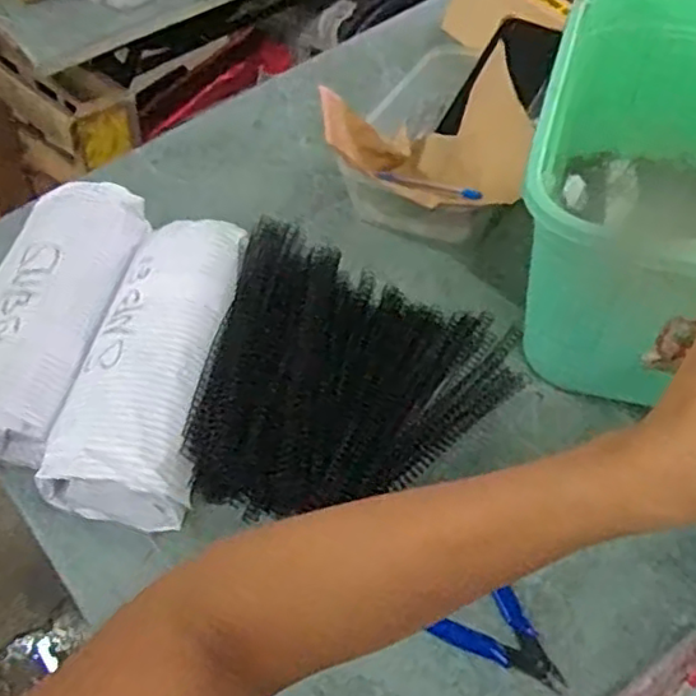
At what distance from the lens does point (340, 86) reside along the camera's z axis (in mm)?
902

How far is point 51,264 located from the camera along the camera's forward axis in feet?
2.15

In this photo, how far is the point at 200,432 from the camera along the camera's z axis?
0.56m

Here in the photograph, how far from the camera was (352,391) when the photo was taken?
0.60 m

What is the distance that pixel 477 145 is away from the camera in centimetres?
70.4

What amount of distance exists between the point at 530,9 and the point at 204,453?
598 millimetres

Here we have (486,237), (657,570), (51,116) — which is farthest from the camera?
(51,116)

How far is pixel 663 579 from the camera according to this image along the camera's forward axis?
521 mm

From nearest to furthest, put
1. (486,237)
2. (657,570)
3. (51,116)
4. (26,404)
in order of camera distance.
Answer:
1. (657,570)
2. (26,404)
3. (486,237)
4. (51,116)

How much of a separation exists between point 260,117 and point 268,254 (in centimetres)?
31.6

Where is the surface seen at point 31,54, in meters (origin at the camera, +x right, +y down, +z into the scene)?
(-0.530, -0.492, 1.301)

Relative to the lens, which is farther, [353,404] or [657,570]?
[353,404]

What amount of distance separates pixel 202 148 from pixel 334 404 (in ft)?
1.35

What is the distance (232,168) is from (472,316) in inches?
13.31

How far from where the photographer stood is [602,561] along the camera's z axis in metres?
0.53

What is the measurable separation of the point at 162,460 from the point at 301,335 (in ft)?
0.49

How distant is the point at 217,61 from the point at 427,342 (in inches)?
57.38

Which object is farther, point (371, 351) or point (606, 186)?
point (606, 186)

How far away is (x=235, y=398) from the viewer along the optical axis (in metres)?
0.57

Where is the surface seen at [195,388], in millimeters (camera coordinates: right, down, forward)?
(-114, 30, 573)

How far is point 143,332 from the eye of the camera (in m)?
0.60

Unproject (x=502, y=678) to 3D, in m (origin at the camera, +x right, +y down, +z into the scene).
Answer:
(0.100, 0.214, 0.493)

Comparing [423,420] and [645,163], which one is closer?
[423,420]
